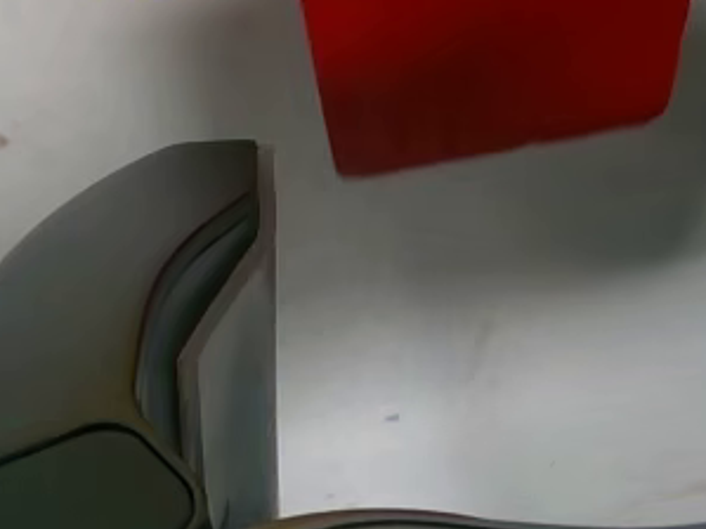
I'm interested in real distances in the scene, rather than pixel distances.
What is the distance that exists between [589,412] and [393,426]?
5.8cm

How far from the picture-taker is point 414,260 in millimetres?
202

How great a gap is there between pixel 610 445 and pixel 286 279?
146 millimetres

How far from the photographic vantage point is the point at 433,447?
28.0 cm

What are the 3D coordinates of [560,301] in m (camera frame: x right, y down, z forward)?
(0.048, 0.009, 0.226)

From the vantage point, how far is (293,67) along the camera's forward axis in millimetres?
152

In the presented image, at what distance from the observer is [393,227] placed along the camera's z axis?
19.1cm

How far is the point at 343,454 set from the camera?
0.899 ft

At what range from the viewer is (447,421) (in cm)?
26.7

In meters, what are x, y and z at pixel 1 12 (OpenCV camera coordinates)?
(-0.052, -0.038, 0.132)

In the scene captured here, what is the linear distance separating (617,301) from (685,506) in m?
0.159

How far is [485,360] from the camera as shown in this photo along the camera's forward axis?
9.53 inches

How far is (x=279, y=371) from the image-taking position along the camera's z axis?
0.753 ft

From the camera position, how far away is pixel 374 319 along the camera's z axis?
0.715 ft

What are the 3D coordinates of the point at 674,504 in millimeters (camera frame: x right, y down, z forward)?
(115, 87, 349)
